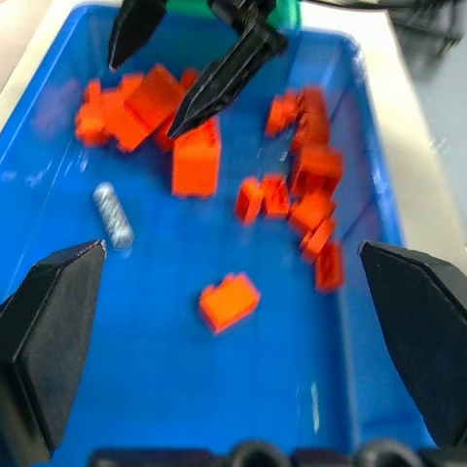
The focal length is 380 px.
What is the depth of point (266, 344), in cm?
21.8
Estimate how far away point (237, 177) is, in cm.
28.3
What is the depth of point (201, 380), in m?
0.205
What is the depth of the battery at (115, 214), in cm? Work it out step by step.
Actual size: about 1.5 cm
Edges: (102, 221), (123, 211)
Apparent size = sqrt((123 - 102)^2 + (221 - 211)^2) = 23 px
Distance = focal length * actual size / apparent size = 380 * 1.5 / 23 = 24.8 cm
